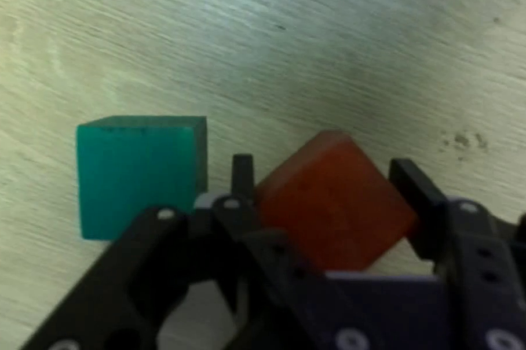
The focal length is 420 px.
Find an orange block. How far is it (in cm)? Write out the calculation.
Pixel: (327, 197)
Edges: (288, 158), (375, 260)
Span in the image = sqrt((375 - 288)^2 + (260 - 158)^2) = 134 px
Real span: about 4.5 cm
Depth = focal length * real span / span in the image = 420 * 4.5 / 134 = 14.1 cm
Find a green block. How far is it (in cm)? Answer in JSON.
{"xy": [141, 152], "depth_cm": 17.0}
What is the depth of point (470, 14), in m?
0.209
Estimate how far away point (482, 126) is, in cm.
21.5
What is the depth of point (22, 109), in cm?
22.1
